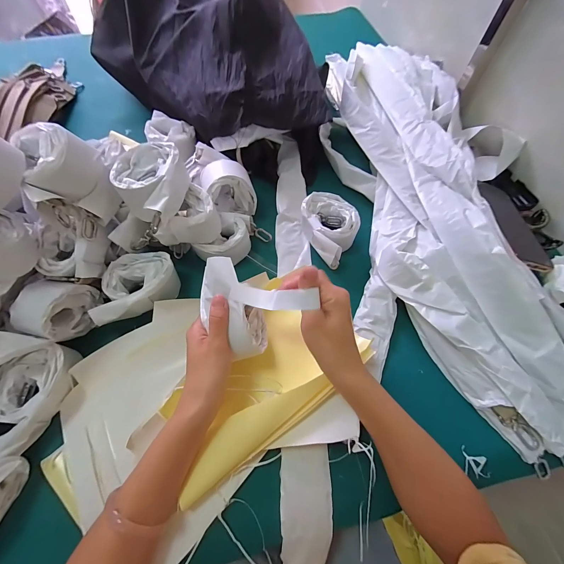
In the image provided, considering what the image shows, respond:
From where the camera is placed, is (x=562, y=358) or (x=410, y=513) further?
(x=562, y=358)

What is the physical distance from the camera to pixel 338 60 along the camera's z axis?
0.70 meters

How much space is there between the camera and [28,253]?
0.31 metres

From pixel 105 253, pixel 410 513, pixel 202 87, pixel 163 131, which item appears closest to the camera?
pixel 410 513

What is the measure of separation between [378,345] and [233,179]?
1.040 feet

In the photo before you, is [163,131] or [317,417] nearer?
[317,417]

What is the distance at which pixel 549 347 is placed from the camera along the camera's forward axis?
0.34 meters

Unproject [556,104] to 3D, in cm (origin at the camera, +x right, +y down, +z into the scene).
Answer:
(44.8, -29.0, 44.7)

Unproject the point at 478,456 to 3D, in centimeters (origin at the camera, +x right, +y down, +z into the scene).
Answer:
(23.0, 20.4, 32.0)

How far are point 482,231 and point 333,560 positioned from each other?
1.551 ft

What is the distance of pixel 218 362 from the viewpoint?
281 millimetres

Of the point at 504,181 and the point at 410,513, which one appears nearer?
the point at 410,513

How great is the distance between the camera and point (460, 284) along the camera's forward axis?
374 millimetres

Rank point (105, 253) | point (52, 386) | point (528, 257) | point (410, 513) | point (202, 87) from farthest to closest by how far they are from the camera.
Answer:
point (202, 87) > point (528, 257) > point (105, 253) > point (52, 386) > point (410, 513)

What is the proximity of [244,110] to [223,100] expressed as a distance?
0.04 metres

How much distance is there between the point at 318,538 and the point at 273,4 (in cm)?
84.6

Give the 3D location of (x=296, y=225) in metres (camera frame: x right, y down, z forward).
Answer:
(0.025, -0.096, 0.470)

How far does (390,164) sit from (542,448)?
1.480 feet

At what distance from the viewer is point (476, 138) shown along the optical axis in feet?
1.87

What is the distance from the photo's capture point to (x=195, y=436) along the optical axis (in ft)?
0.91

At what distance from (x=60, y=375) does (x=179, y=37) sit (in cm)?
59.7

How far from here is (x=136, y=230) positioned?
0.38 metres

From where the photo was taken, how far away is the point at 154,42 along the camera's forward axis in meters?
0.53
